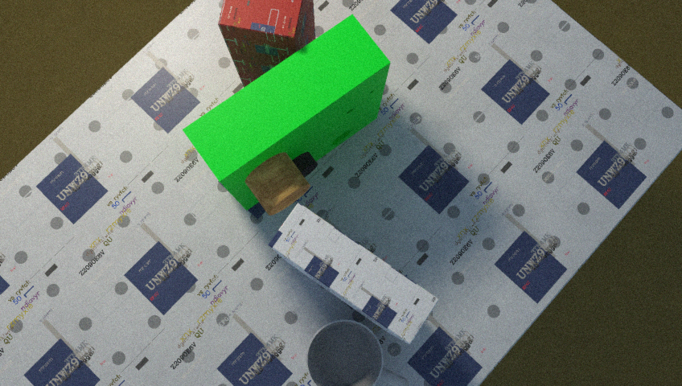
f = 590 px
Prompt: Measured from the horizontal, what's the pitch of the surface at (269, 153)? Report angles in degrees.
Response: 89

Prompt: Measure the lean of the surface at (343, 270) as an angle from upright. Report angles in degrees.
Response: 90

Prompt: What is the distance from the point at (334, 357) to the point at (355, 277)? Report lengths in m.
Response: 0.22

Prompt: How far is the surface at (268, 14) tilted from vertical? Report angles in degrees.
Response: 90

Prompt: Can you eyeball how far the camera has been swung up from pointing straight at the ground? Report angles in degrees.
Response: 10

